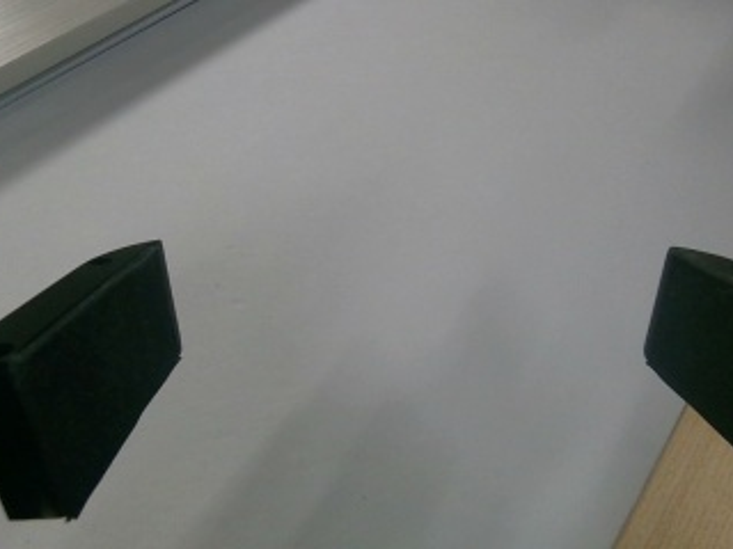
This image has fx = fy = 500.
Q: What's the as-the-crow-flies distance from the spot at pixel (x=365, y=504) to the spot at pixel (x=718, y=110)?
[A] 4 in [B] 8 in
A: [B] 8 in
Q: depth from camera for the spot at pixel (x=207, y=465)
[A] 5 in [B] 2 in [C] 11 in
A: [A] 5 in
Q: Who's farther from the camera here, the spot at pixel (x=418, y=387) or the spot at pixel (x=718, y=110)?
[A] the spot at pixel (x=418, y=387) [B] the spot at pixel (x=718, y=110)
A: [B] the spot at pixel (x=718, y=110)
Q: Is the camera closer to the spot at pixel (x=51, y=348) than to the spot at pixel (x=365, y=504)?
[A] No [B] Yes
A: [B] Yes
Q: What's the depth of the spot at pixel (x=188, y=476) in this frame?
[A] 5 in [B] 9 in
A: [A] 5 in
